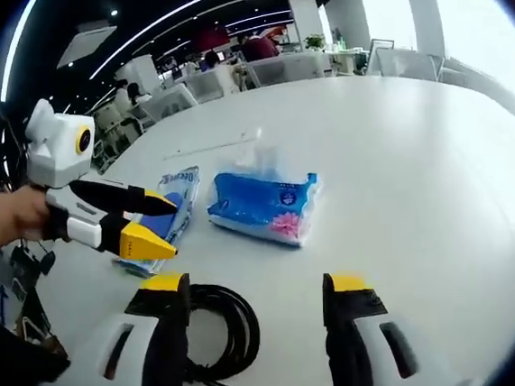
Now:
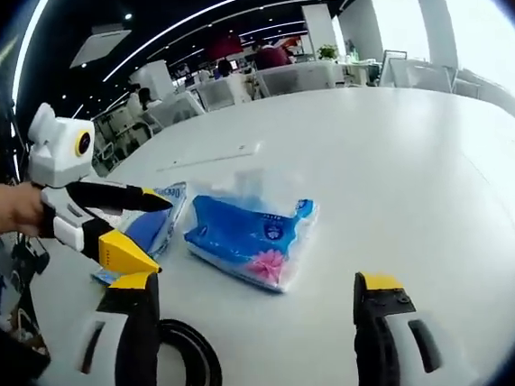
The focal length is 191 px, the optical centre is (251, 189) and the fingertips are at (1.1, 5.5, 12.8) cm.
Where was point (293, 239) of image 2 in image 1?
[306, 202]
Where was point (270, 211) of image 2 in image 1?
[285, 181]
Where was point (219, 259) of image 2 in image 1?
[243, 225]
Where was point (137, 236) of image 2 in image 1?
[152, 224]
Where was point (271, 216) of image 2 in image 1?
[286, 185]
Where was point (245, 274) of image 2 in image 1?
[268, 234]
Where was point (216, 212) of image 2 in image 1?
[237, 186]
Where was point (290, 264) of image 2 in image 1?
[305, 222]
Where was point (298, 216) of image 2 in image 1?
[309, 182]
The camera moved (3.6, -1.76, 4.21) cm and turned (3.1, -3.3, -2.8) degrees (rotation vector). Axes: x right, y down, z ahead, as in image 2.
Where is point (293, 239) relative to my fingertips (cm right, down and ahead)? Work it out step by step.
Match in image 1: (306, 202)
Lens distortion: small
With the camera's turn undone = (306, 202) rotated by (-3.1, 3.3, 2.8) degrees = (317, 216)
Shift in x = 317 - 293 = 24 px
Pixels from centre = 317 - 251 = 66 px
Depth = (focal length * move right - pixels from centre * move ahead) / shift = (191 * 3.6 - 66 * 4.21) / 24 = (687.6 - 277.86) / 24 = 409.74 / 24 = 17.1 cm
Right of the camera ≈ 4.0 cm
Down from the camera ≈ 4.7 cm
Offset = (right, down, depth) - fingertips = (4.0, 4.7, 17.1) - (1.1, 5.5, 12.8) = (2.9, -0.8, 4.3) cm
Is that point where the fingertips would close? no
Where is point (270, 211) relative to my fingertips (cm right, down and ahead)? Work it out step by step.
Match in image 1: (285, 181)
Lens distortion: small
With the camera's turn undone = (285, 181) rotated by (-3.1, 3.3, 2.8) degrees = (297, 193)
Shift in x = 297 - 270 = 27 px
Pixels from centre = 297 - 251 = 46 px
Depth = (focal length * move right - pixels from centre * move ahead) / shift = (191 * 3.6 - 46 * 4.21) / 27 = (687.6 - 193.66) / 27 = 493.94 / 27 = 18.3 cm
Right of the camera = (x - centre x) * depth / focal length = (270 - 251) * 18.3 / 191 = 1.8 cm
Down from the camera = (y - centre y) * depth / focal length = (211 - 189) * 18.3 / 191 = 2.1 cm
Offset = (right, down, depth) - fingertips = (1.8, 2.1, 18.3) - (1.1, 5.5, 12.8) = (0.7, -3.4, 5.5) cm
Is that point where the fingertips would close? no
